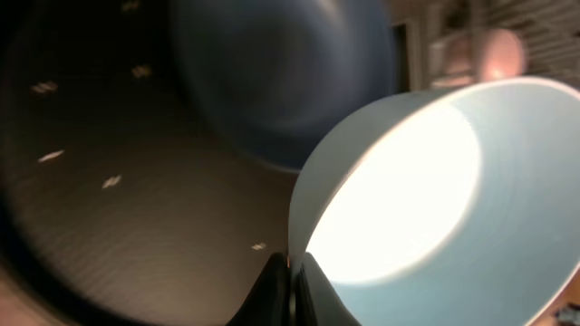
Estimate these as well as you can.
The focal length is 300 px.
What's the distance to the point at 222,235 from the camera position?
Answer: The camera is 244 mm from the point at 222,235.
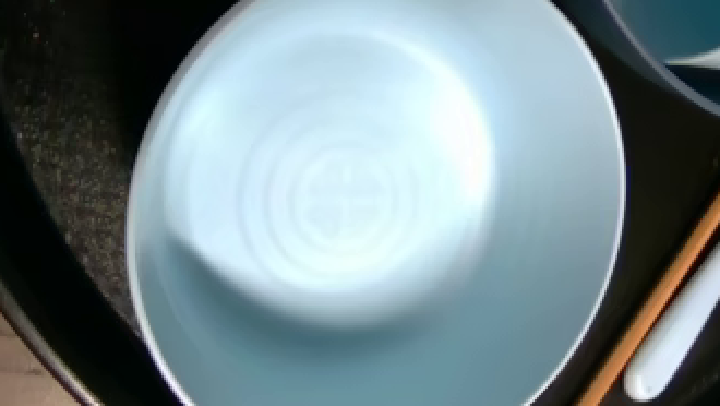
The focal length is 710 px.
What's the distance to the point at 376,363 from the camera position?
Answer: The camera is 198 mm from the point at 376,363.
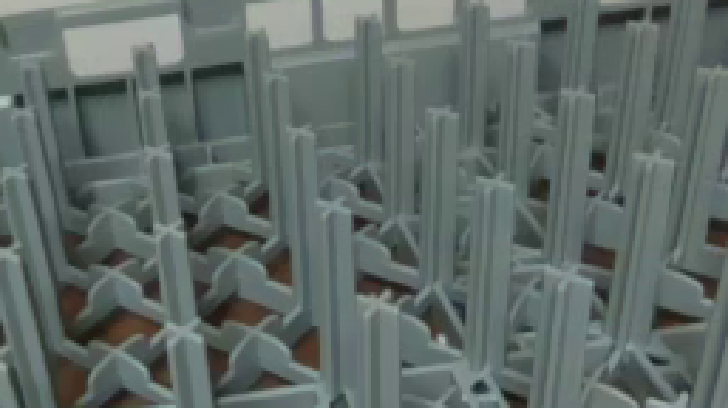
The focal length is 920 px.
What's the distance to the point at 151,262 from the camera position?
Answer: The camera is 412 mm from the point at 151,262.
